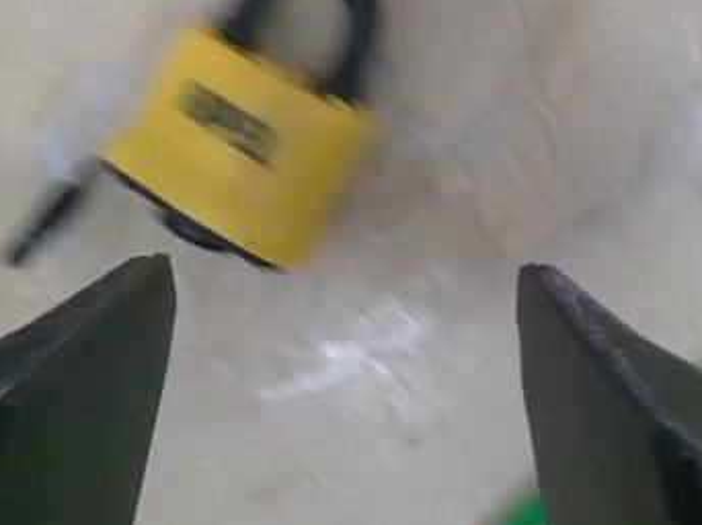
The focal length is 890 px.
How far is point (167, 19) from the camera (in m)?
0.206
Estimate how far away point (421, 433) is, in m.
0.208
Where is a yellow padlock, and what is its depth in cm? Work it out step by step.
Pixel: (239, 142)
Opposite edges: (180, 39), (358, 160)
Apparent size = √((358 − 180)² + (160 − 39)²) = 215 px
Actual size ≈ 4.5 cm
Distance = focal length × actual size / apparent size = 890 × 4.5 / 215 = 18.6 cm
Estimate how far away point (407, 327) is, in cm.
20.5
